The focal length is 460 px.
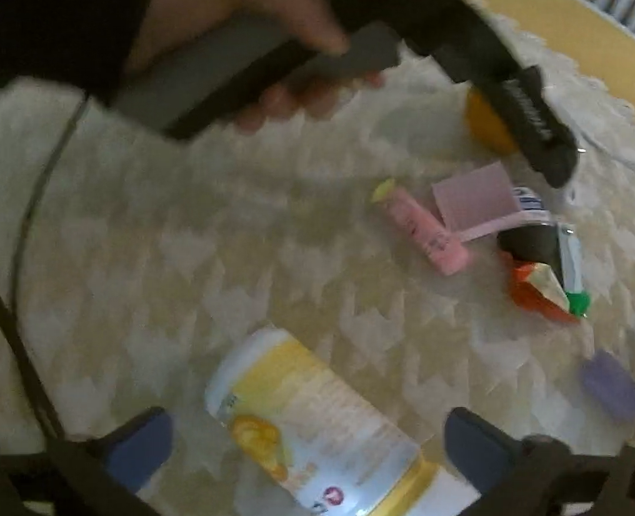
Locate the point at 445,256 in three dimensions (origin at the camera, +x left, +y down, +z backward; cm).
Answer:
(-6.7, -0.1, -23.8)

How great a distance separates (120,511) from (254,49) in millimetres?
176

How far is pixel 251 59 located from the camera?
0.183 meters

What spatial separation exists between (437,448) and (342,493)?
63mm

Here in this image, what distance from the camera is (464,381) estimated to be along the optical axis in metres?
0.211

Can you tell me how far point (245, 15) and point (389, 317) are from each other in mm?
155

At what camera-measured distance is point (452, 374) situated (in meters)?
0.213

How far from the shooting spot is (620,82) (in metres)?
0.359

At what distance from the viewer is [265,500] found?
180 millimetres

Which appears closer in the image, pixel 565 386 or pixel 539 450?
pixel 539 450

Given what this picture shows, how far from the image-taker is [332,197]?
26.3cm

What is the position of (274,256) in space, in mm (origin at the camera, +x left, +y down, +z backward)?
(23, -1, -242)

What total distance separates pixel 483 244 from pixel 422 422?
10.8cm

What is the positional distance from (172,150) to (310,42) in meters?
0.138

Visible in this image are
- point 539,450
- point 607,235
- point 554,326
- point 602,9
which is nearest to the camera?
point 539,450

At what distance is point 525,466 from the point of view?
0.247ft

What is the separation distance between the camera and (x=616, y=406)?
0.640 feet

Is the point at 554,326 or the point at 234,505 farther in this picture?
the point at 554,326

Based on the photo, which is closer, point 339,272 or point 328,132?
point 339,272

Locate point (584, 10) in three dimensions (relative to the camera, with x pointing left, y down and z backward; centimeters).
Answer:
(-31.6, -30.4, -43.3)

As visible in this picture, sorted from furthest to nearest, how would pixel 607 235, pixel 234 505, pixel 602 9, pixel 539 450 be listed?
1. pixel 602 9
2. pixel 607 235
3. pixel 234 505
4. pixel 539 450

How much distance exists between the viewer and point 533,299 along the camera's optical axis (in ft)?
0.719

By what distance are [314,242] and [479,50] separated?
0.422 ft
